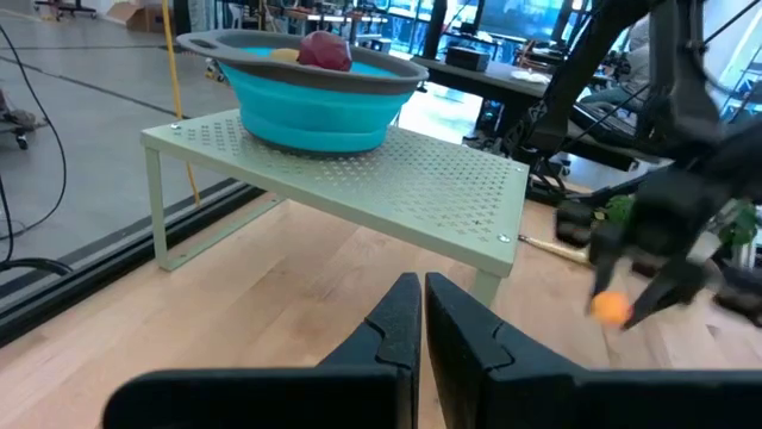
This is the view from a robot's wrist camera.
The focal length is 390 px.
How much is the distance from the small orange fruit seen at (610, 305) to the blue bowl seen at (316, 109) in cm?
Somewhere around 30.0 centimetres.

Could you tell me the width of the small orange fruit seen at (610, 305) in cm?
My estimate is 3.2 centimetres.

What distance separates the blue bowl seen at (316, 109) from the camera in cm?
Close to 29.6 centimetres.

